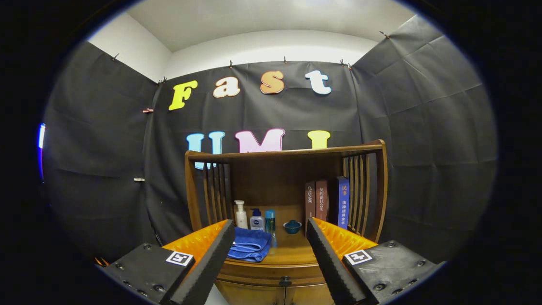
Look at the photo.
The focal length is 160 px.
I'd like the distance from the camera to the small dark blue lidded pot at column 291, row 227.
56.5cm

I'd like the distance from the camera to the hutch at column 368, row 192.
42.6cm

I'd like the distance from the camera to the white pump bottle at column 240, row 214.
58.4cm

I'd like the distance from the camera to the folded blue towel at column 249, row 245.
40.6cm

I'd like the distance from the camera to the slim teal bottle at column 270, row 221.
56.6cm

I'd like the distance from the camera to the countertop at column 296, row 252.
41.8cm

